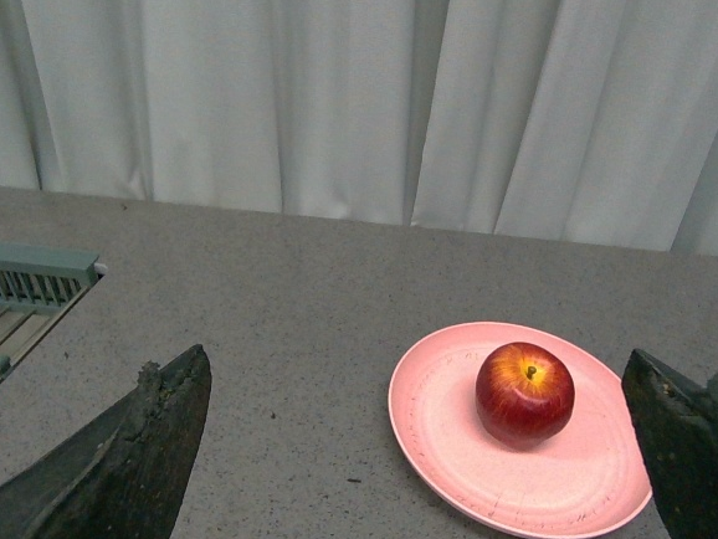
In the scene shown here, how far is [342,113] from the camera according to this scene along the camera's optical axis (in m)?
0.680

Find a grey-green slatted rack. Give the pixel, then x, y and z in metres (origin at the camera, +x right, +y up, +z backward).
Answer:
[20, 285], at (-0.449, -0.021, -0.659)

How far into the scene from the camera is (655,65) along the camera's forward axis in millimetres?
597

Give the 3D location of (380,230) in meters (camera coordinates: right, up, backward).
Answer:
(0.033, 0.058, -0.736)

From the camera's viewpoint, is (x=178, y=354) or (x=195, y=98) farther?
(x=195, y=98)

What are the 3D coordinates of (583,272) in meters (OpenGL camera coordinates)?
(0.307, -0.004, -0.670)

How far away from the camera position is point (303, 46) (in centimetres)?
64.4

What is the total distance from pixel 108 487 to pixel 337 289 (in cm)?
54.0

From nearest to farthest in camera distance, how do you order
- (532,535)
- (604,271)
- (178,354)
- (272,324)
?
(532,535) → (178,354) → (272,324) → (604,271)

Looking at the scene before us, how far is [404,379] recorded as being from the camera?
0.456 metres

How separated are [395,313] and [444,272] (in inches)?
4.46

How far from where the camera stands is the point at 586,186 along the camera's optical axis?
0.696 metres

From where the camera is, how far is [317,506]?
36.9 cm

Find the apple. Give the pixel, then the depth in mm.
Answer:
(526,394), 379 mm

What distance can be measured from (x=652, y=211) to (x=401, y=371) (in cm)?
48.8

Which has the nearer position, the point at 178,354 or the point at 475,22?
the point at 178,354

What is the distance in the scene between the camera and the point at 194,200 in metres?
0.779

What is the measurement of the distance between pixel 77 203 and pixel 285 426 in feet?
1.841

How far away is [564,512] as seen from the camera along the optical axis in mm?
369
